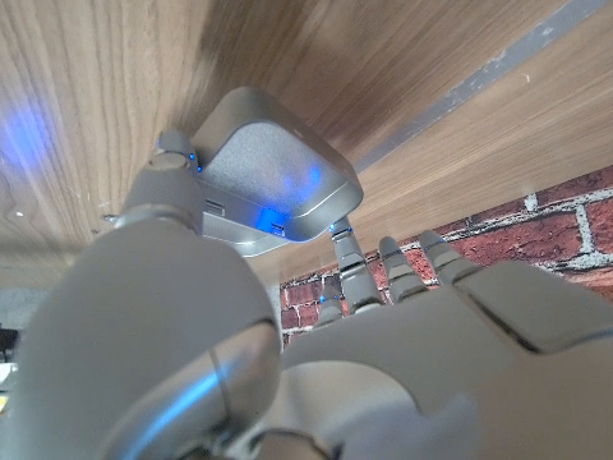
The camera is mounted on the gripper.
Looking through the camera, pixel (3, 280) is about 59.9 centimetres away.
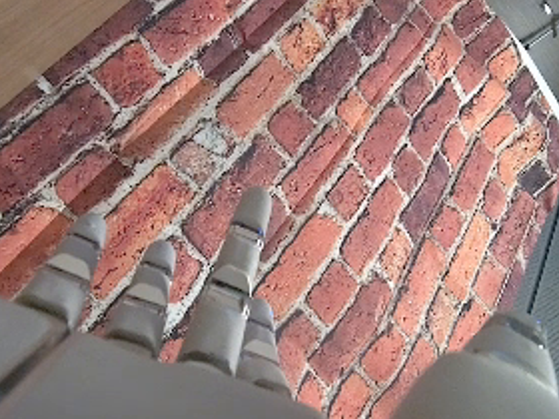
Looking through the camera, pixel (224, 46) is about 69.6 centimetres away.
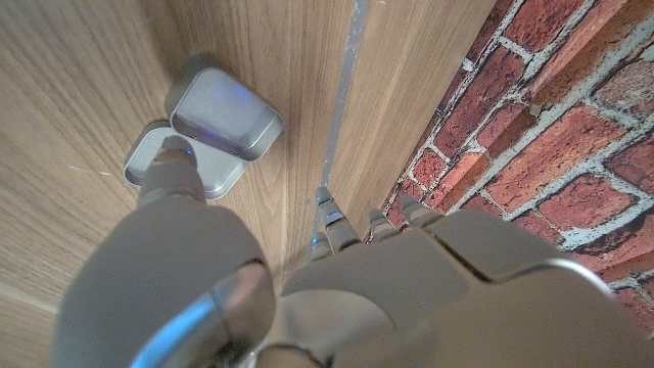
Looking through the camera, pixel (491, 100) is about 37.7 centimetres away.
